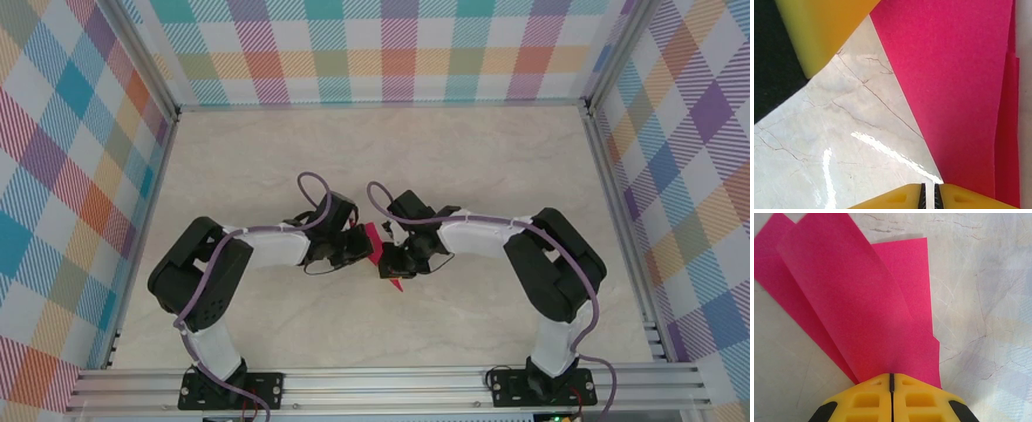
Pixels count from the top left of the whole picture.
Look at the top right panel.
Prompt: What is the two-direction offset between the gripper axis and the sheet at (950, 26)?
Response: 0.005 m right, 0.055 m up

Prompt: How much does the wrist need to advance for the fingertips to be even with the sheet at (950, 26)?
Response: 0.006 m

